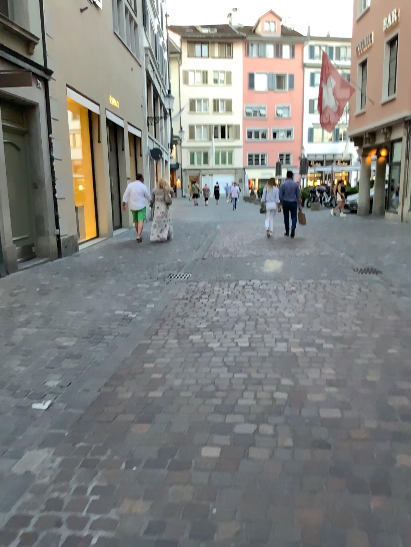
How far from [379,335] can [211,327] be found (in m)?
1.47

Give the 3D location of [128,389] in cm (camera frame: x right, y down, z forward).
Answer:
(-51, 82, 307)

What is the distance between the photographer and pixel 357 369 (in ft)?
10.5

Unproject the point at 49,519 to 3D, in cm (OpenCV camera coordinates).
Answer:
(-62, 101, 183)

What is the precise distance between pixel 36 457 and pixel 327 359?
6.96ft

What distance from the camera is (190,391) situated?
2.98 meters

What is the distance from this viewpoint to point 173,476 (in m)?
2.07

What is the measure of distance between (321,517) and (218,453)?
603mm

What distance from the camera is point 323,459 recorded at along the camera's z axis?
2.17 meters

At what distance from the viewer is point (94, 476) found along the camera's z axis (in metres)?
2.10

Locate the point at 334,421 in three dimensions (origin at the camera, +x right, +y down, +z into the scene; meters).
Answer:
(0.72, 0.85, 2.53)

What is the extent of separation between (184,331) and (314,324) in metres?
1.20

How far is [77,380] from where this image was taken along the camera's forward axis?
323 centimetres

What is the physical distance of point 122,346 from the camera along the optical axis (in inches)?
154

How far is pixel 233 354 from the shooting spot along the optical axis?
141 inches

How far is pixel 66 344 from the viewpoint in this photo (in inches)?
155

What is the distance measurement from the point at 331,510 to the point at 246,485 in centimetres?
37

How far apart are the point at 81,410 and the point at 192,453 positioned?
0.87 m
